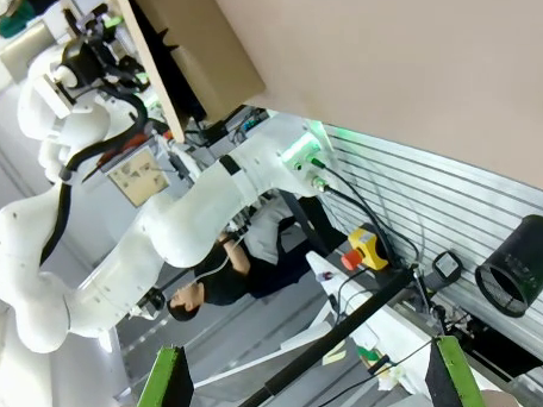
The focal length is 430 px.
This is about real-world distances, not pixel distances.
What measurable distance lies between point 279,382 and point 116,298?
400 mm

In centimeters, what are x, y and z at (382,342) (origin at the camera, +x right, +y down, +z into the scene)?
(29.3, 36.1, 107.2)

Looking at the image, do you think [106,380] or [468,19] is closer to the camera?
[468,19]

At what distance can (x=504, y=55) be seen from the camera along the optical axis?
0.694 feet

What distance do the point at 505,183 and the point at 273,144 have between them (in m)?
0.482

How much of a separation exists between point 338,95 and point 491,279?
287 millimetres

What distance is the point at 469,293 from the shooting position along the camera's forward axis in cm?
70.9

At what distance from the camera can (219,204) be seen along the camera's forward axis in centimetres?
83.8

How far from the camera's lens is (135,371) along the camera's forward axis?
4025 mm

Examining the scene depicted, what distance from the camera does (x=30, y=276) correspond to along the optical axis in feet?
2.396

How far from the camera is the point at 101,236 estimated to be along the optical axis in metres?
4.239

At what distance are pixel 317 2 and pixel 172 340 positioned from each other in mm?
4324

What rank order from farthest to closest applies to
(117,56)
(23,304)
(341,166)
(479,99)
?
(341,166), (23,304), (117,56), (479,99)

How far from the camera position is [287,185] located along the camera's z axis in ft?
2.915

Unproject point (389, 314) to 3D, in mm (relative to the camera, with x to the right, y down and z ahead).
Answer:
(254, 236, 884)

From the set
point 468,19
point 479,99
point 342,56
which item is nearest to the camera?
point 468,19

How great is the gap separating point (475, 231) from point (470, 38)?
437 millimetres

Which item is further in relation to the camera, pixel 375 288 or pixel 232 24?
pixel 375 288

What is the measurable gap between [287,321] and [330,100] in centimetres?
372.2

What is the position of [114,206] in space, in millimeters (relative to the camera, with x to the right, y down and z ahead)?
(-1536, 11, 4078)

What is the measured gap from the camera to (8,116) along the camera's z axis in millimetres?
4656

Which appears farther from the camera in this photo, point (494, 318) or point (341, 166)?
point (341, 166)

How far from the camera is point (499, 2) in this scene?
0.190 metres
